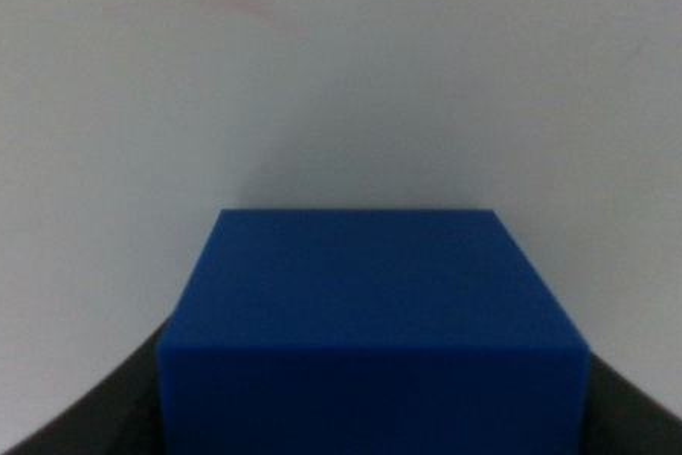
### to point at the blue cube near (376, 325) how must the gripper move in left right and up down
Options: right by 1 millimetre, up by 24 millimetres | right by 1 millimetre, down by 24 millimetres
right by 1 millimetre, up by 24 millimetres

